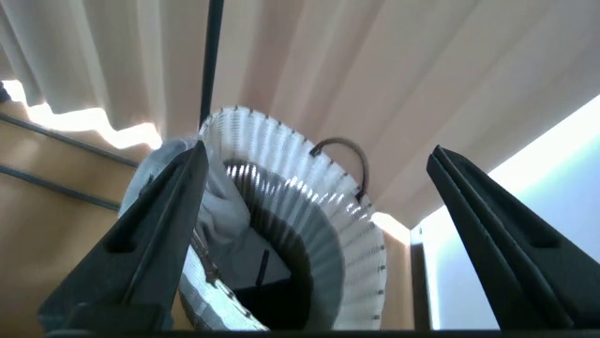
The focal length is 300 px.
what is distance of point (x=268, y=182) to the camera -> The camera is 77 cm from point (x=268, y=182).
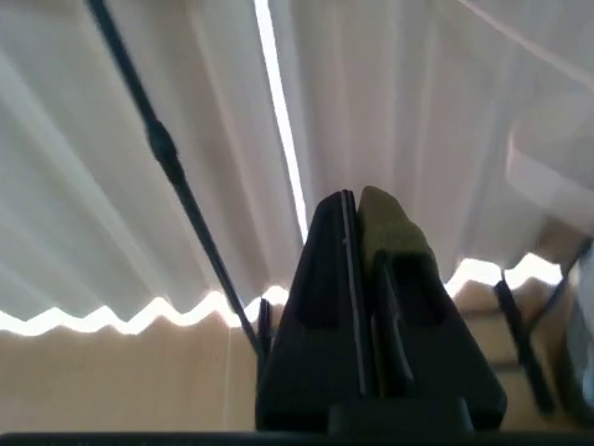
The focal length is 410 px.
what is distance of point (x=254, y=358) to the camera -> The camera is 121 cm from point (x=254, y=358).
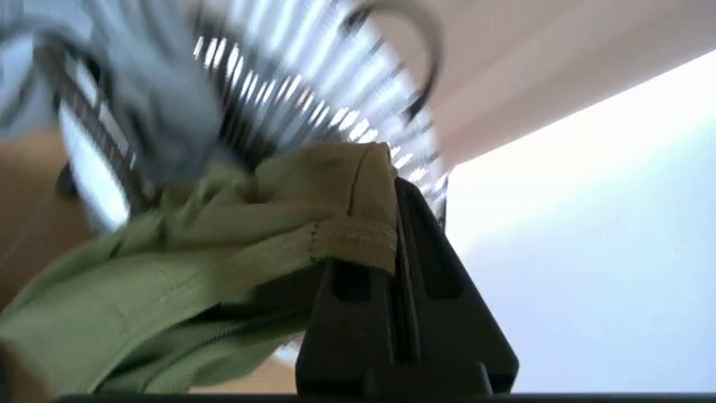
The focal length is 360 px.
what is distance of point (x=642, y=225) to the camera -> The camera is 60 cm from point (x=642, y=225).
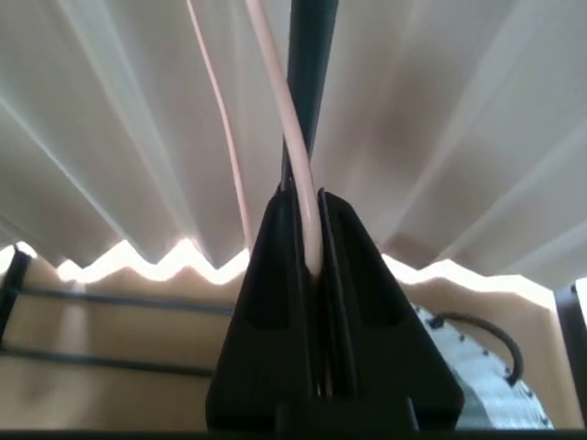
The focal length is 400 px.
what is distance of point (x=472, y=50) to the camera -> The camera is 51 cm from point (x=472, y=50).
